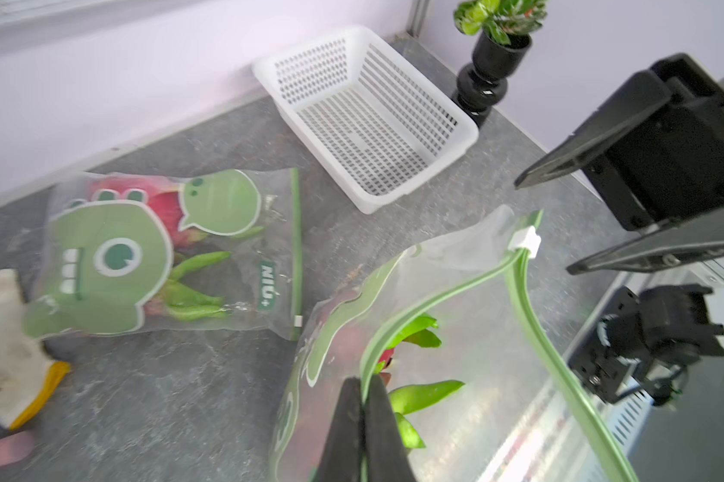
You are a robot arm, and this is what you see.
[request] Which way should the gripper drift, left or right, to steer clear of the white glove?
[reply] Right
[request] Tapping the white glove on its right edge sends it which way, toward the centre or away from the centre of the image?
[reply] Away from the centre
